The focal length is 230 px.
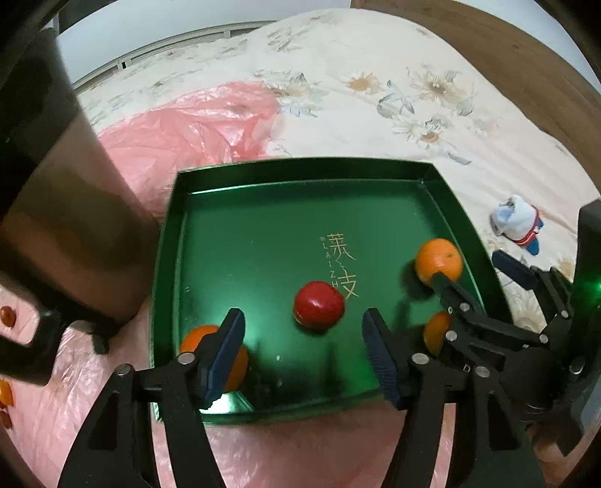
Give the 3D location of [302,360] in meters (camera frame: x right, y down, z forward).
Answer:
(0.001, 0.077, 0.153)

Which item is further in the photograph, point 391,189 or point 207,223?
point 391,189

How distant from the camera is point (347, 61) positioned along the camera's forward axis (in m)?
0.411

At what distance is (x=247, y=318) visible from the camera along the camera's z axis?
16.5 centimetres

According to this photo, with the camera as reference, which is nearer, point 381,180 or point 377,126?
point 381,180

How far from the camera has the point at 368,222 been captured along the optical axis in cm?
22.1

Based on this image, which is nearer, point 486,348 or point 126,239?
point 486,348

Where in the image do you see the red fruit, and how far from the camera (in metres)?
(318,304), 0.144 metres

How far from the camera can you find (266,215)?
0.214 m

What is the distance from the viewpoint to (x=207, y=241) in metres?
0.195

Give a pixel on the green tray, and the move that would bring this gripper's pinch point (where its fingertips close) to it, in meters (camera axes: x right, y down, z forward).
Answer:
(301, 176), offset (0.000, -0.116, 0.105)

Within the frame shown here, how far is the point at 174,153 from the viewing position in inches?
9.77

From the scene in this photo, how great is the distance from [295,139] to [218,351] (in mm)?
274

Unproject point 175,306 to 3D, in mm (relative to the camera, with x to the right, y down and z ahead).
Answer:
(-101, 43, 162)

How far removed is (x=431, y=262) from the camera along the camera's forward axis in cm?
17.0

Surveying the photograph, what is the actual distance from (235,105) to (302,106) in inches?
4.42

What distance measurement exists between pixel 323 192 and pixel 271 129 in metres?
0.132

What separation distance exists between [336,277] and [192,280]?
0.120 meters

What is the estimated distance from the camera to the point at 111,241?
12.5 centimetres
